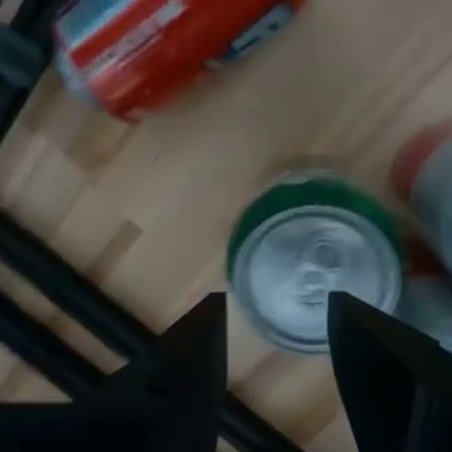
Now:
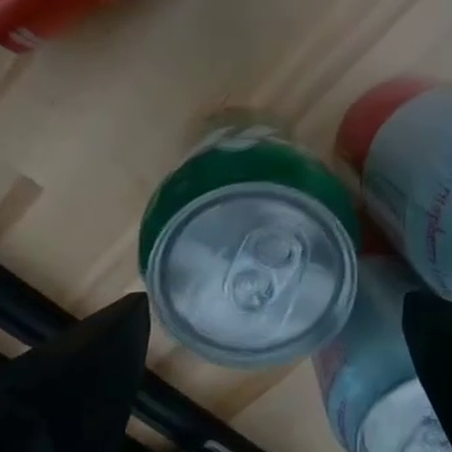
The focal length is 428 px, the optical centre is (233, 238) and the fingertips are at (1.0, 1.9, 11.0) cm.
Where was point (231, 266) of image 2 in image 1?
[297, 269]
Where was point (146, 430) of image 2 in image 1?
out of view
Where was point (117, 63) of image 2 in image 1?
[205, 127]
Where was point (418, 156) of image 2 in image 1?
[450, 183]
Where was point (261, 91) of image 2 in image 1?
[322, 141]
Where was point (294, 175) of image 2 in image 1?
[343, 199]
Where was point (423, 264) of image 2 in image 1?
out of view
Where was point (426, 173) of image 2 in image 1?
out of view
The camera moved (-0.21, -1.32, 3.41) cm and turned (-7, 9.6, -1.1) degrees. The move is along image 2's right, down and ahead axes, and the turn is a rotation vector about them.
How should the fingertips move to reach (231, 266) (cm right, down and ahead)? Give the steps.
Match in image 1: (297, 269)
Lens distortion: small
Corrected for the turn = (297, 269) rotated by (7, -9.6, 1.1) degrees = (225, 217)
Parallax in y = 217 − 266 = -49 px
Pixels from centre = 217 − 238 = -21 px
Depth = (focal length × move down − pixels from centre × move ahead) / parallax = (428 × (-1.32) − (-21) × 3.41) / (-49) = (-564.96 − (-71.61)) / (-49) = -493.35 / (-49) = 10.1 cm
Right of the camera = (x − centre x) × depth / focal length = (231 − 233) × 10.1 / 428 = 0.0 cm
Down from the camera = (y − centre y) × depth / focal length = (266 − 238) × 10.1 / 428 = 0.7 cm
From the fingertips = (right, down, depth) − fingertips = (0.0, 0.7, 10.1) − (1.0, 1.9, 11.0) = (-1.0, -1.2, -0.9) cm
Would the fingertips close on that exact spot? maybe
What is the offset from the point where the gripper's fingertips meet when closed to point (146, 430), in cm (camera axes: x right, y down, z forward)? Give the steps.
Match in image 1: out of view, so can't triangulate
Depth by eye ≈ 27.3 cm
Right of the camera = (x − centre x) × depth / focal length = (146 − 233) × 27.3 / 428 = -5.5 cm
Down from the camera = (y − centre y) × depth / focal length = (430 − 238) × 27.3 / 428 = 12.2 cm
From the fingertips = (right, down, depth) − fingertips = (-5.5, 12.2, 27.3) − (1.0, 1.9, 11.0) = (-6.5, 10.3, 16.3) cm
Would the fingertips close on that exact spot? no
